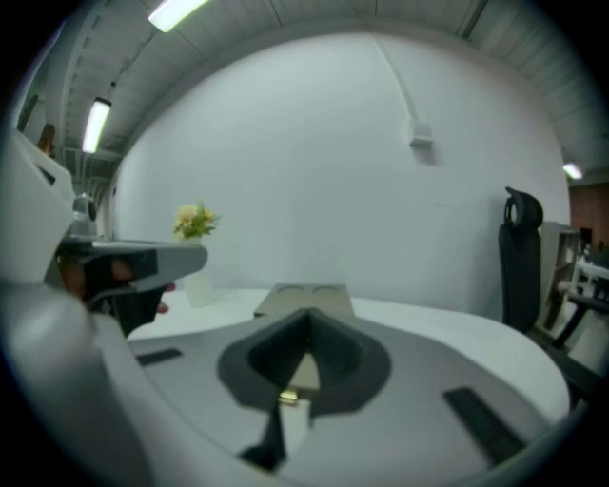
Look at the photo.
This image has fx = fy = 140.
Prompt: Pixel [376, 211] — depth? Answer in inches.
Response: 18.1 inches.

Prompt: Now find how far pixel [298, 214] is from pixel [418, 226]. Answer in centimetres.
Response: 43.5 centimetres.

